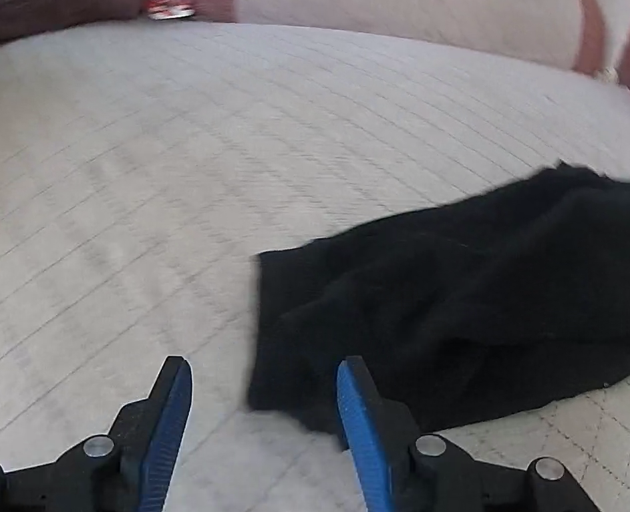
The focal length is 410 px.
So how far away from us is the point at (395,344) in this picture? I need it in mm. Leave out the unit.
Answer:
186
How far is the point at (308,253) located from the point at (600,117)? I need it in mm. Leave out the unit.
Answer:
540
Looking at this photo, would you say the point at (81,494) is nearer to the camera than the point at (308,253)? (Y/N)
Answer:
Y
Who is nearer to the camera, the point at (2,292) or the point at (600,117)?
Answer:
point at (2,292)
